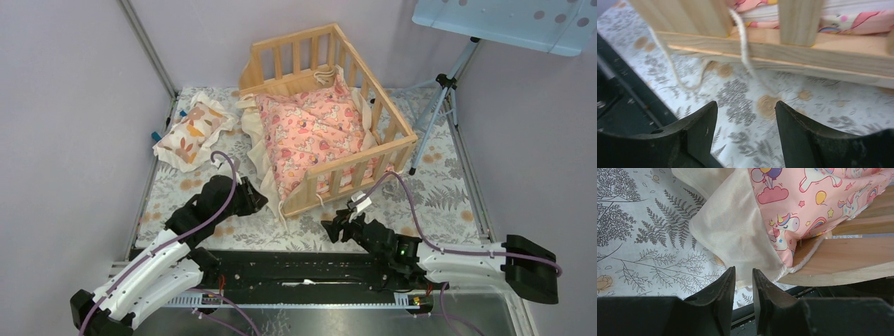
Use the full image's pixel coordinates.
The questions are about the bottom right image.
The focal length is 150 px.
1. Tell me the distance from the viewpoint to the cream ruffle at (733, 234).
17.5 cm
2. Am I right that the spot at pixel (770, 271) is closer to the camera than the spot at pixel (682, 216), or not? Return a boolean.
true
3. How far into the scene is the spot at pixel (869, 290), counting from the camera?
25.1 cm
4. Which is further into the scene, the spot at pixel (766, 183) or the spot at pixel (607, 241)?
the spot at pixel (607, 241)
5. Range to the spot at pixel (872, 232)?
21.5 cm
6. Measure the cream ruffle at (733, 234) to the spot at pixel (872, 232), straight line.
20.1 cm
